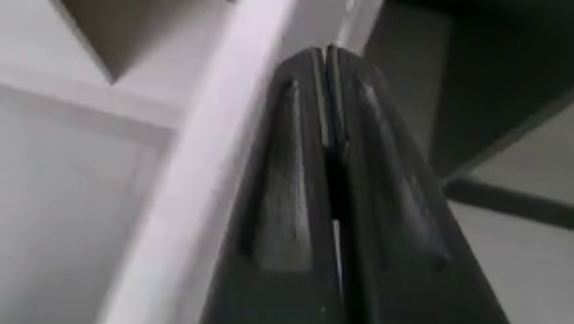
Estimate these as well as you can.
Please determine whether pixel 88,287 is closer to the camera than pixel 130,44.
A. Yes
B. No

B.

How far does pixel 435,62 lie from the point of view of this shot?
A. 1.015 metres
B. 2.128 metres
C. 0.484 metres
D. 0.231 metres

A.

Find the depth of pixel 511,283.
A. 0.505 metres
B. 1.003 metres
C. 0.712 metres

B.

